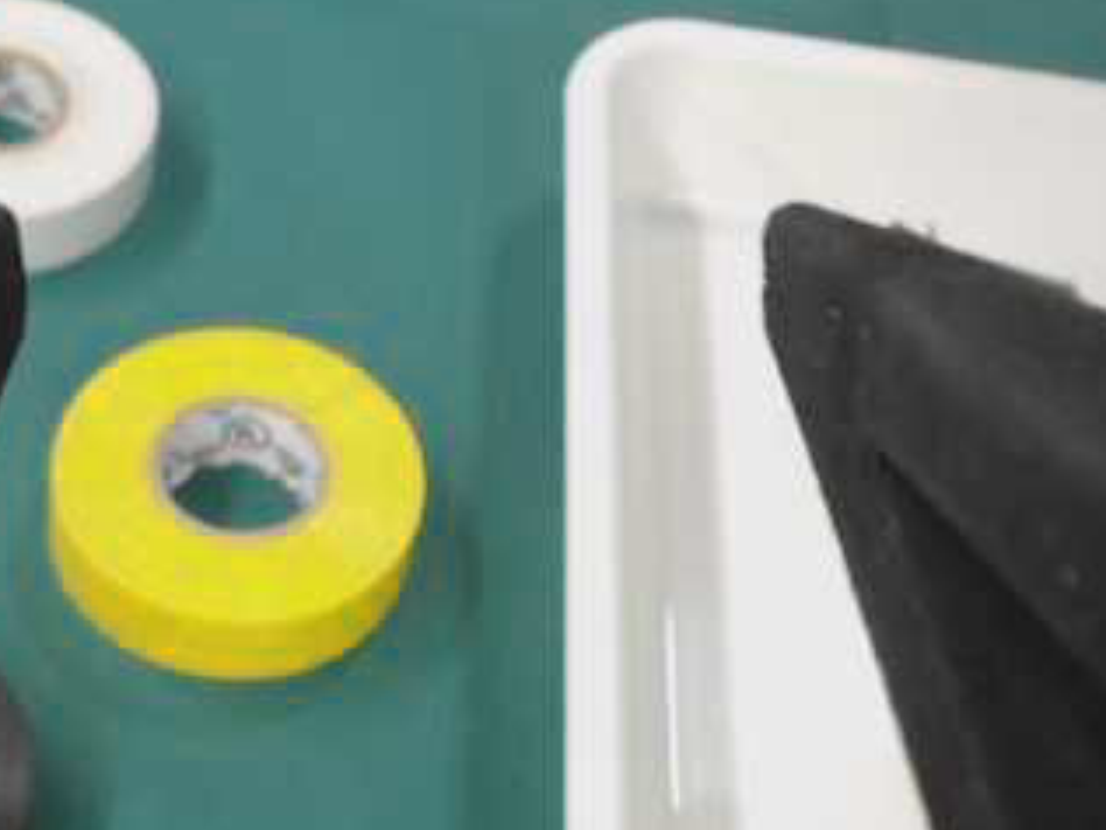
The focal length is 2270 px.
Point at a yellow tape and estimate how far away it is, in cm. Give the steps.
Position in the image: (211, 600)
Edge pixels: (50, 504), (421, 504)
Size in the image = 421 - 50 = 371 px
Actual size ~ 7.2 cm
Depth = focal length * actual size / size in the image = 2270 * 7.2 / 371 = 44.1 cm
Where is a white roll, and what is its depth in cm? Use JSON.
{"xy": [15, 99], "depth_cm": 52.0}
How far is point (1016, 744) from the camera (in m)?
0.121
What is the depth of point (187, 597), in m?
0.427
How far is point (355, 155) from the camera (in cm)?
54.5
